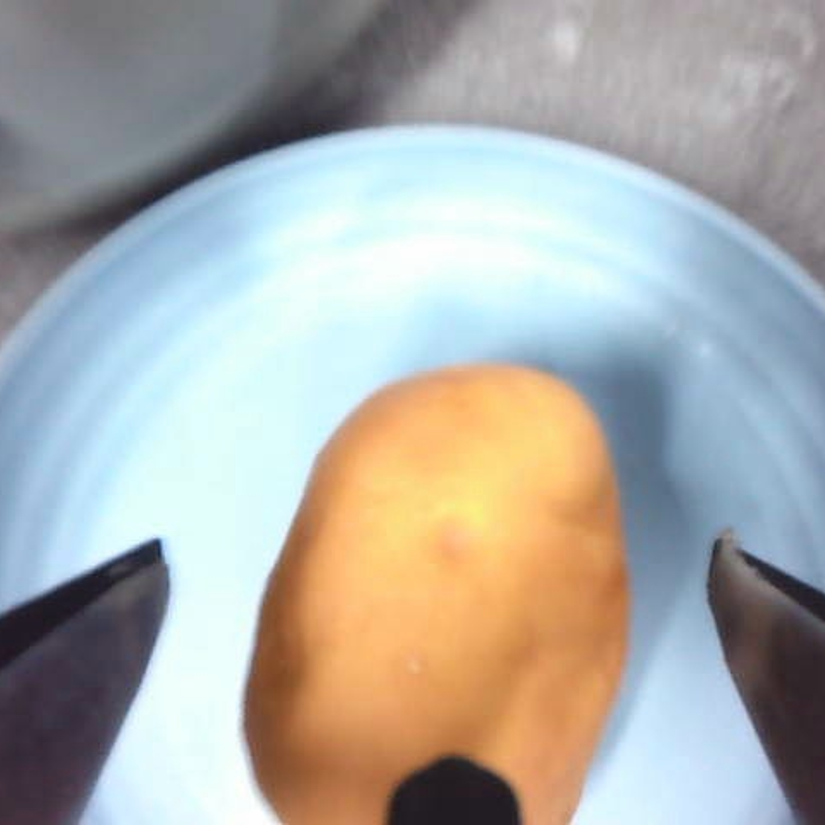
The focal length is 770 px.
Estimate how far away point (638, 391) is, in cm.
16.5
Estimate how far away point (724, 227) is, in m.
0.150
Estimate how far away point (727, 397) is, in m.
0.161
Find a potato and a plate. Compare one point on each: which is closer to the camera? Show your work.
Potato: at (454, 569), depth ≈ 11.0 cm
Plate: at (396, 258), depth ≈ 17.0 cm
Compare the depths: 11.0 < 17.0
Closer: potato
